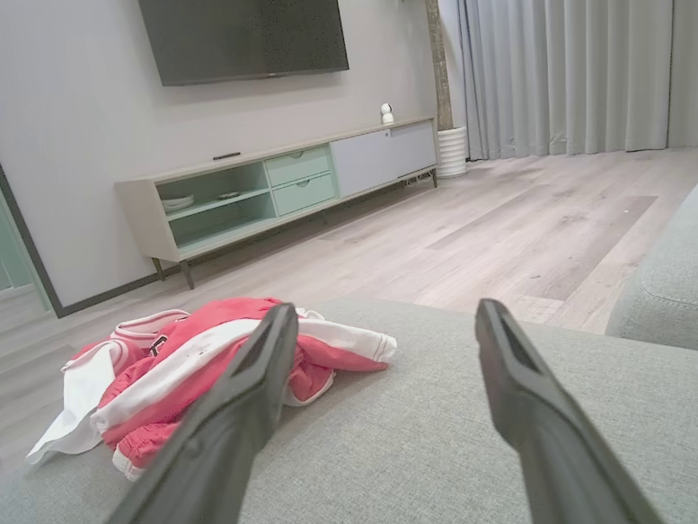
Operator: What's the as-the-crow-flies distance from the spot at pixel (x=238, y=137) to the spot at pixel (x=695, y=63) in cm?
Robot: The actual distance between the spot at pixel (x=238, y=137) and the spot at pixel (x=695, y=63) is close to 306 centimeters.
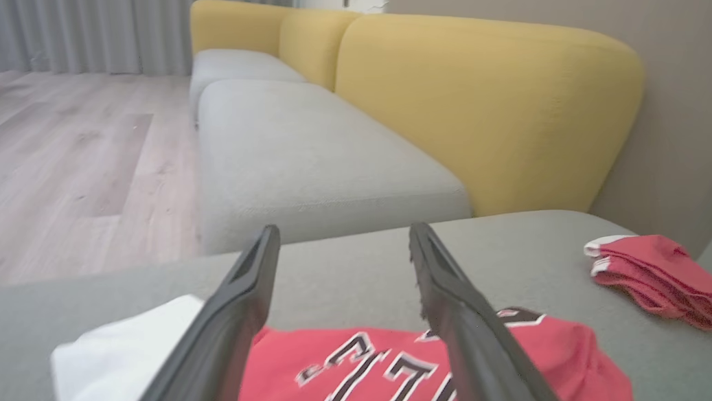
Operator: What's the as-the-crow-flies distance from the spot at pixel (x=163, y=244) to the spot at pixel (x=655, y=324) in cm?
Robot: The actual distance between the spot at pixel (x=163, y=244) and the spot at pixel (x=655, y=324) is close to 109 centimeters.
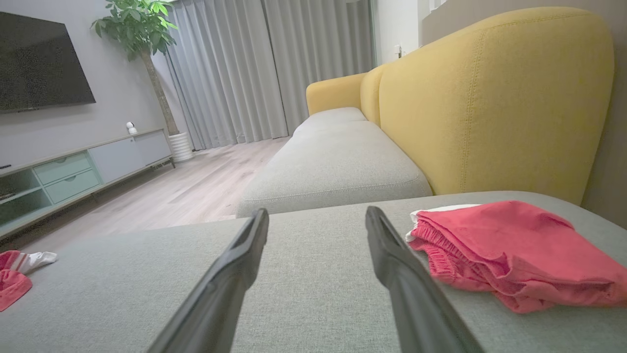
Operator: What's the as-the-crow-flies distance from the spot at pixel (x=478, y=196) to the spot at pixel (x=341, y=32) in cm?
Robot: The actual distance between the spot at pixel (x=478, y=196) and the spot at pixel (x=341, y=32) is close to 365 centimeters.
